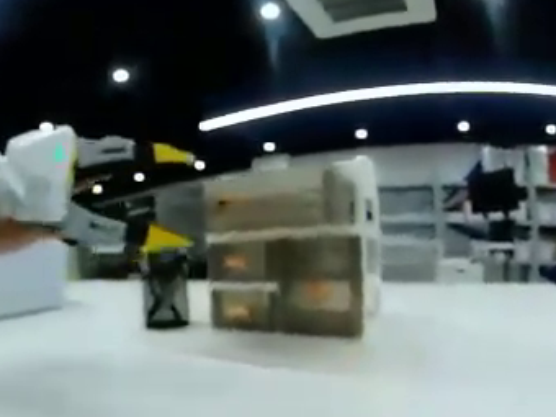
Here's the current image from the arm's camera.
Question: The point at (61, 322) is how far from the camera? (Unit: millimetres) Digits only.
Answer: 585

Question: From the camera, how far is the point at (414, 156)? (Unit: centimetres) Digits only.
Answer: 516

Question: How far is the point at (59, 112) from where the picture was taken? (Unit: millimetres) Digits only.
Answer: 3600

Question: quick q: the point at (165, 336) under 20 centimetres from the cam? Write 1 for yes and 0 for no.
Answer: 0

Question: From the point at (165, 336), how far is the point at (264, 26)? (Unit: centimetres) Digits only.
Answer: 295

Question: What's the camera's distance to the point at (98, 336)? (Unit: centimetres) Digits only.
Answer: 47

